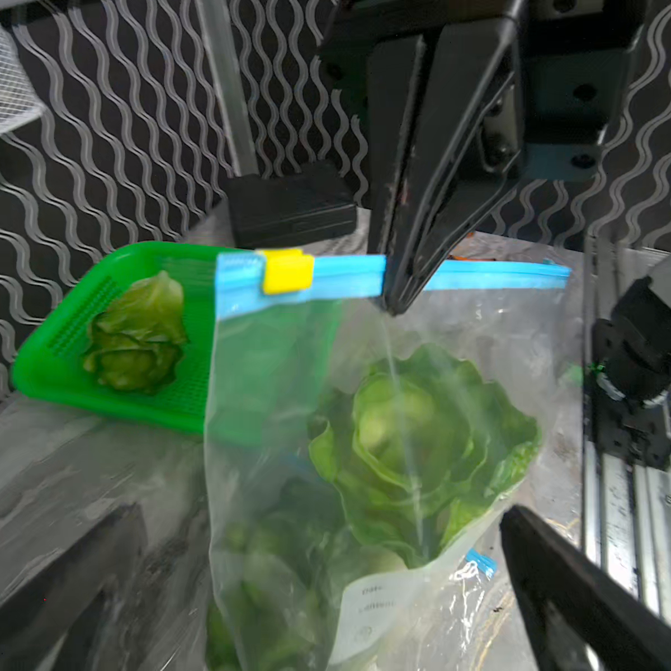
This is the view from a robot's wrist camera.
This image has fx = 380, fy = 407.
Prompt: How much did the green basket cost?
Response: The photo can't show what the basket cost, so I can't tell.

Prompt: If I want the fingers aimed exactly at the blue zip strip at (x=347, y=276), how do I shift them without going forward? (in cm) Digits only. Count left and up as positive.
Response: -0.7, 4.8

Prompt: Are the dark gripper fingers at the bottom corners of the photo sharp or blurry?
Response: Blurry

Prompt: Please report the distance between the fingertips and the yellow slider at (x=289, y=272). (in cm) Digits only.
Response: 6.3

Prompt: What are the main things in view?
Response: Robot grippers, a clear zip bag, leafy green vegetables, a green basket and a metal rail.

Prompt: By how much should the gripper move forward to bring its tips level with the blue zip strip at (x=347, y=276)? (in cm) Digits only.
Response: 4.3

